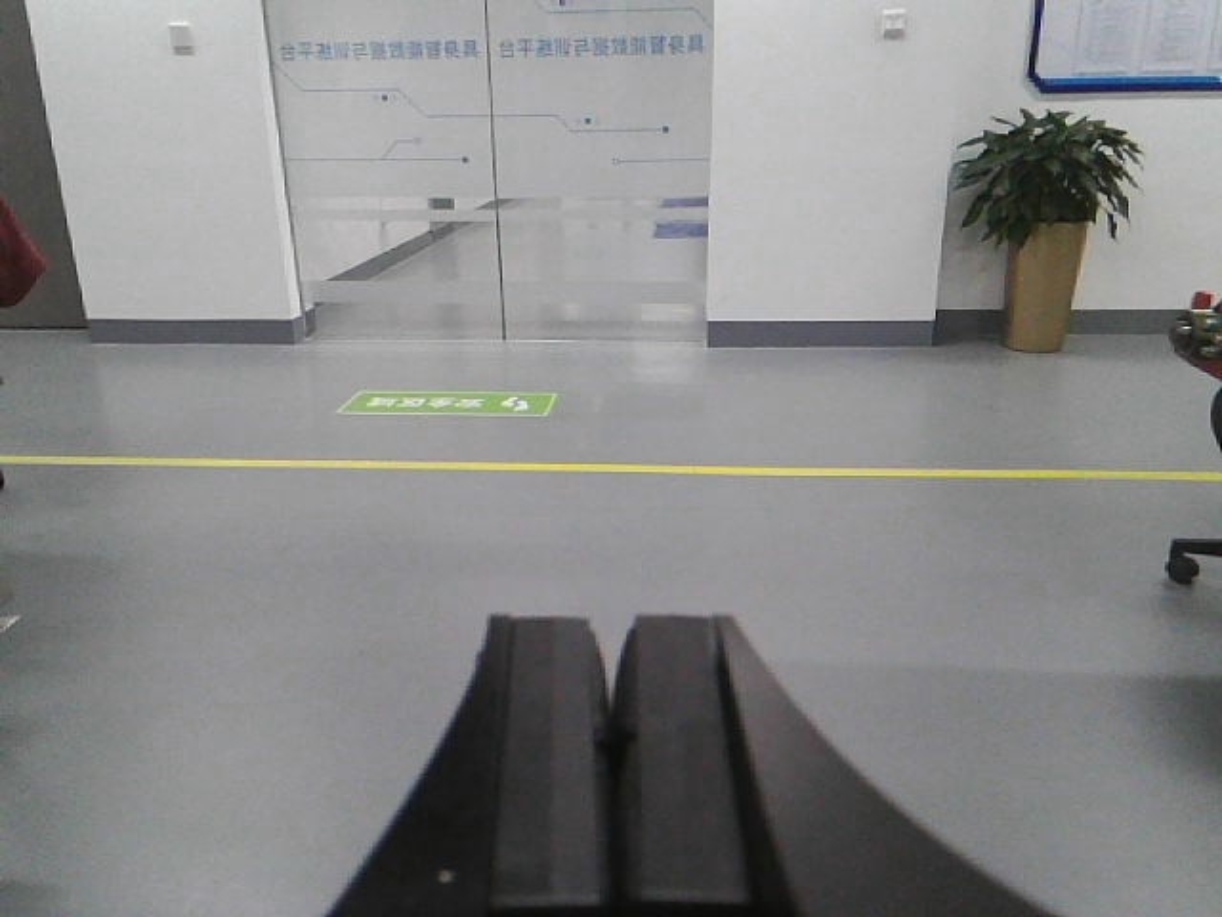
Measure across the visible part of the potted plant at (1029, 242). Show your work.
Physical size ≈ 94.7 cm
Opposite edges: (1005, 345), (1060, 112)
Size in pixels = sqrt((1060 - 1005)^2 + (345 - 112)^2) = 239 px
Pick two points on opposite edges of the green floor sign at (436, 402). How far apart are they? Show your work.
Physical size ≈ 76.0 cm
Opposite edges: (348, 402), (552, 404)
Size in pixels = sqrt((552 - 348)^2 + (404 - 402)^2) = 204 px
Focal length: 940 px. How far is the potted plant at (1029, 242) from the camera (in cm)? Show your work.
Distance = focal length * physical size / size in pixels = 940 * 94.7 / 239 = 372.5 cm
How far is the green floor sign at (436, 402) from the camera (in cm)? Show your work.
Distance = focal length * physical size / size in pixels = 940 * 76.0 / 204 = 350.2 cm
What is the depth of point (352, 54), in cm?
400.8
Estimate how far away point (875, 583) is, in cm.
208.6
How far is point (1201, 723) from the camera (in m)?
1.610
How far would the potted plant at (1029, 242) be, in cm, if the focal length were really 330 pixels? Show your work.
Distance = focal length * physical size / size in pixels = 330 * 94.7 / 239 = 130.8 cm
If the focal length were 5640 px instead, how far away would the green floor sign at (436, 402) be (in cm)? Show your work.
Distance = focal length * physical size / size in pixels = 5640 * 76.0 / 204 = 2101.2 cm
